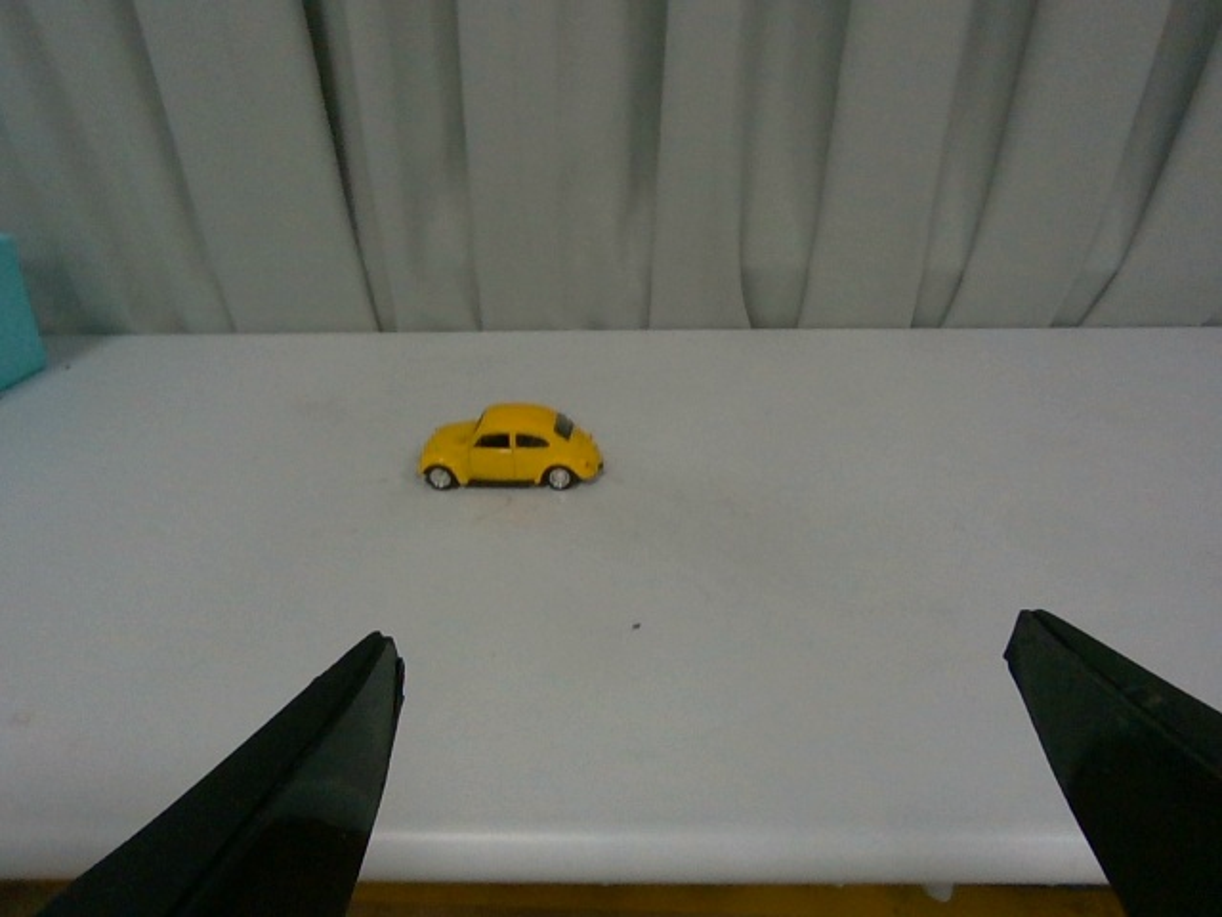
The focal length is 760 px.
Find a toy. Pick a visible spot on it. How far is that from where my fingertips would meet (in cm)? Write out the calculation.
Where the fingertips would meet: pixel (671, 638), depth: about 10.0 cm
Toy: pixel (520, 444), depth: about 46.4 cm
Ahead = object depth - fingertip depth = 46.4 - 10.0 = 36.4 cm
Right of the fingertips: about -6.4 cm
Down from the fingertips: about -3.7 cm
Total distance = sqrt(ahead^2 + right^2 + down^2) = sqrt(36.4^2 + (-6.4)^2 + (-3.7)^2) = 37.1 cm
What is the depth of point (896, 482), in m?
0.500
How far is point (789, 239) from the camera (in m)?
0.639
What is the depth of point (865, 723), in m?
0.328
